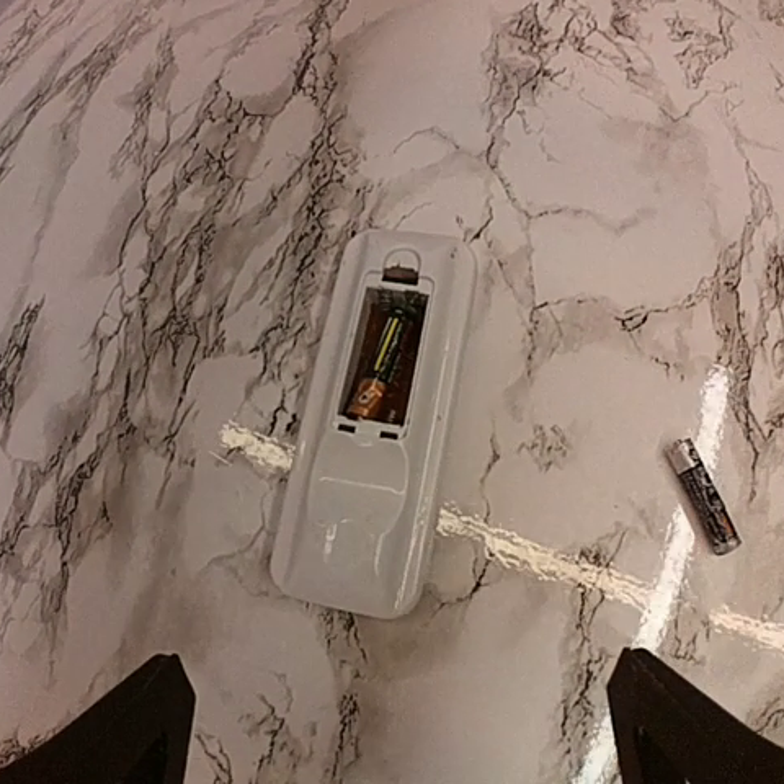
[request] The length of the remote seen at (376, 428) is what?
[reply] 128 mm.
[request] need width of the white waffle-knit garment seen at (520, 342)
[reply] This image doesn't seem to have a white waffle-knit garment in it.
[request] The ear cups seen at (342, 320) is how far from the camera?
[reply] I can't spot any ear cups.
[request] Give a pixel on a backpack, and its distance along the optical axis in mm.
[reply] There isn't a backpack in this view.
